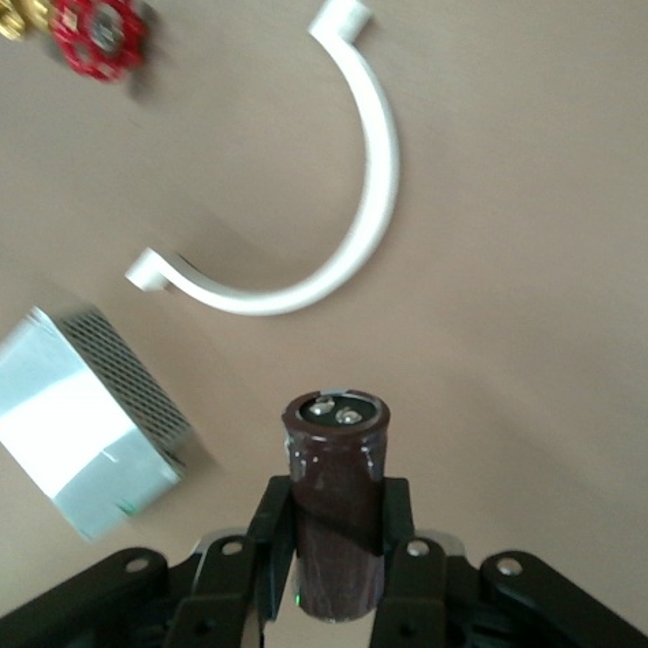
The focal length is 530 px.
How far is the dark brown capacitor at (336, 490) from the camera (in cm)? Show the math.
Real size ≈ 6.5 cm
Opposite edges: (336, 390), (336, 621)
Size in the image = 621 - 390 = 231 px
Distance = focal length * real size / size in the image = 530 * 6.5 / 231 = 14.9 cm
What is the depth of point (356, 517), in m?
0.14
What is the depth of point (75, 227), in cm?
33.8
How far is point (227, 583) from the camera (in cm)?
10.5
